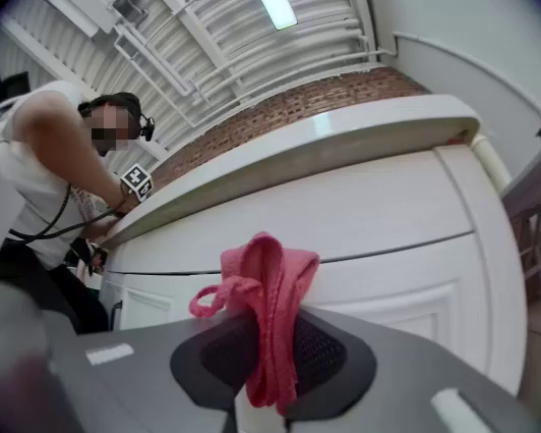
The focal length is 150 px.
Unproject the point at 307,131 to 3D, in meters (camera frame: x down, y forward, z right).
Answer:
(-0.081, 0.134, 0.034)

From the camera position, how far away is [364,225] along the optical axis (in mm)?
110

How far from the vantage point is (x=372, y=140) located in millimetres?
115

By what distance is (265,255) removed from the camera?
0.325 feet

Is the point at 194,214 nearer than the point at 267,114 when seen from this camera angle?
Yes

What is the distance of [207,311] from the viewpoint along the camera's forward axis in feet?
0.247

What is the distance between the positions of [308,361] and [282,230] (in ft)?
0.345

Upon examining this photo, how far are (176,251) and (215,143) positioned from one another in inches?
62.62

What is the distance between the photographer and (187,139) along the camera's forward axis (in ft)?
7.126

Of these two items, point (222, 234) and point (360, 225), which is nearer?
point (360, 225)

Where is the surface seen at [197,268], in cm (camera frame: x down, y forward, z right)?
(6.2, 17.1, -8.9)

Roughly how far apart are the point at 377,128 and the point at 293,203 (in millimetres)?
104

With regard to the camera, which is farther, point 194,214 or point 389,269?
point 194,214

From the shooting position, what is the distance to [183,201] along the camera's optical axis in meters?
0.203

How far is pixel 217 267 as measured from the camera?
0.158 m

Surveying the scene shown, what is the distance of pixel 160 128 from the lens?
2049mm

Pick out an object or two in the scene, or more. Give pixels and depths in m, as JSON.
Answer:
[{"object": "cabinet", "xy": [379, 232], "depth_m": 0.102}, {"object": "cloth", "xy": [268, 293], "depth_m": 0.092}]

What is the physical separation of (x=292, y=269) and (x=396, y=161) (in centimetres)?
14.1
